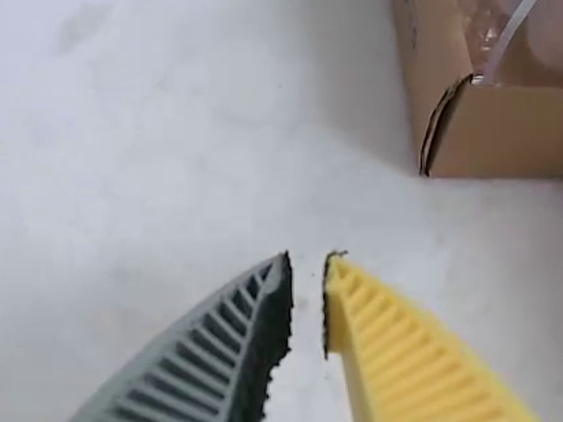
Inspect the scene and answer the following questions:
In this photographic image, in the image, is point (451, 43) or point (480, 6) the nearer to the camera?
point (451, 43)

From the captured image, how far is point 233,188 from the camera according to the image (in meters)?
0.214

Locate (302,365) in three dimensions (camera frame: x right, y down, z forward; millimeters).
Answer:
(6, 45, 182)

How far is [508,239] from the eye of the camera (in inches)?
8.01

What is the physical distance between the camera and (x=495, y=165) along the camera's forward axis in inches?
7.98

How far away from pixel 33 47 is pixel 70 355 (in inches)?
4.98

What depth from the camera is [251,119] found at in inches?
9.03

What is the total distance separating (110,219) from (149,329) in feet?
0.134

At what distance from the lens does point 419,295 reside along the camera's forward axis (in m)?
0.193

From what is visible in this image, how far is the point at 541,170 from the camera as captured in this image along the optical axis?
20.6 centimetres

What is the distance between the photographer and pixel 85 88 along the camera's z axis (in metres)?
0.236

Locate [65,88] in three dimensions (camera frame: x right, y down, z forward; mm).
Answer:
(-80, -46, 236)

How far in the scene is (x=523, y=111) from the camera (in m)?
0.174

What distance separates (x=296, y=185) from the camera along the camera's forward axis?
0.214 m

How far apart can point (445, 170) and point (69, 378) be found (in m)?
0.132

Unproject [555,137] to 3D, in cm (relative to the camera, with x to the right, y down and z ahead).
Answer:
(8.6, -2.3, 18.6)

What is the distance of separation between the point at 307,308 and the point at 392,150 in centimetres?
6.9

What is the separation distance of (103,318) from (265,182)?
67mm

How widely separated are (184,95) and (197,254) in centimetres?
6.8

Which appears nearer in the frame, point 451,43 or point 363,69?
point 451,43

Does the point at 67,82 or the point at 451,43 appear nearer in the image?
the point at 451,43
